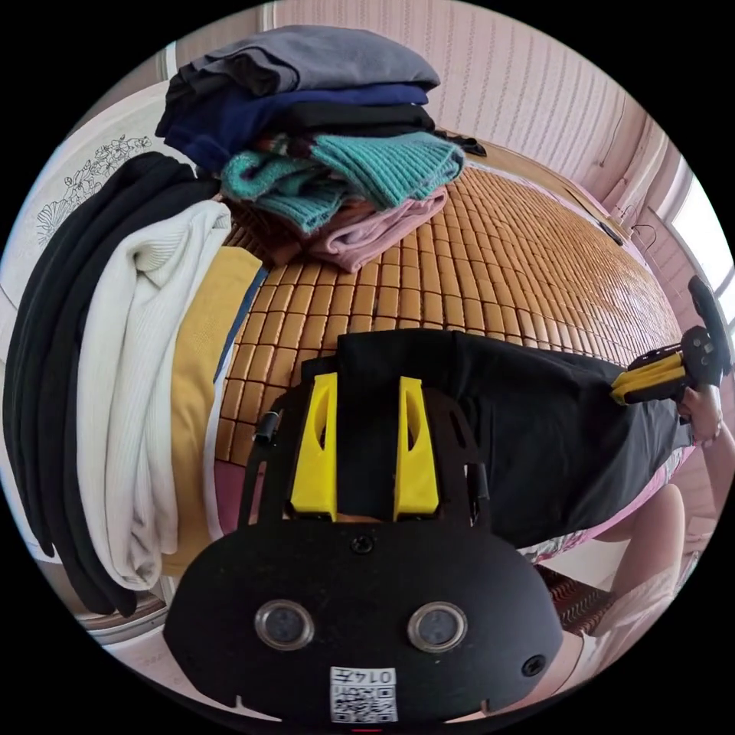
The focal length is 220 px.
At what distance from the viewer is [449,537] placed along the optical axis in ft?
0.15

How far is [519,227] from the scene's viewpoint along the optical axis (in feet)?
1.18

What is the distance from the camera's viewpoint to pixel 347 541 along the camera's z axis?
46mm

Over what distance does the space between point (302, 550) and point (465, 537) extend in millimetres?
44

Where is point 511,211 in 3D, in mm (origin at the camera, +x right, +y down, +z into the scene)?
(363, -419, 383)

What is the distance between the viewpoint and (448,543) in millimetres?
45

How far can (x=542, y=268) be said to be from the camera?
31.0 centimetres

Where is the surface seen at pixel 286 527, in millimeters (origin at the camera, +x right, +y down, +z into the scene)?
(-23, 42, 48)

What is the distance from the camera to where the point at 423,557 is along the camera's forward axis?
0.04 m

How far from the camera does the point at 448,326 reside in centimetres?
24.2

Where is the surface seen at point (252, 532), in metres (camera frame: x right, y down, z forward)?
(-0.033, 0.044, 0.045)

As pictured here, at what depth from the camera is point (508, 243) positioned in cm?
32.5

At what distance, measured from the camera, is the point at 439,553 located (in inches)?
1.68
